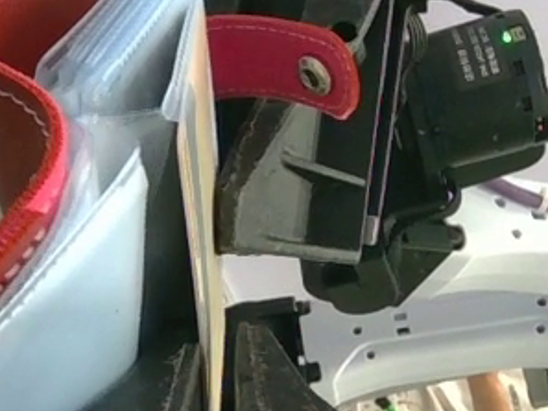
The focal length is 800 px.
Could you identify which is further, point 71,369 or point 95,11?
point 95,11

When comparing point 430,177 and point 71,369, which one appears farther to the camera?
point 430,177

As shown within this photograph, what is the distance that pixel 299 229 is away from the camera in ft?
0.72

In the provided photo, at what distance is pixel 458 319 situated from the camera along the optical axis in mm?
522

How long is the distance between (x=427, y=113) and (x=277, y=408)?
24.1 cm

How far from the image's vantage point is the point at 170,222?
0.382 feet

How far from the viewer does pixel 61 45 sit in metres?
0.11

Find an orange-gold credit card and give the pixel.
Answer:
(198, 155)

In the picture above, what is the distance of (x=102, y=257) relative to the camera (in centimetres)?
9.3

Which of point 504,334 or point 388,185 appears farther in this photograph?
point 504,334

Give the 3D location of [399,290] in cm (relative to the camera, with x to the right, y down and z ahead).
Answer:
(6.0, 4.1, 38.9)

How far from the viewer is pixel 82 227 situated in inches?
3.54

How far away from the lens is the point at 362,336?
1.711 ft

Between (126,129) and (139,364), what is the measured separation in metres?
0.03

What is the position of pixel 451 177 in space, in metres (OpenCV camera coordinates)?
(0.075, -0.012, 0.347)

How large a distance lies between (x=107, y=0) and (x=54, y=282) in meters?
0.06

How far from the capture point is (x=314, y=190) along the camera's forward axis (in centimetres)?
22.8

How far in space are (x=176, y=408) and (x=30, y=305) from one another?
25mm
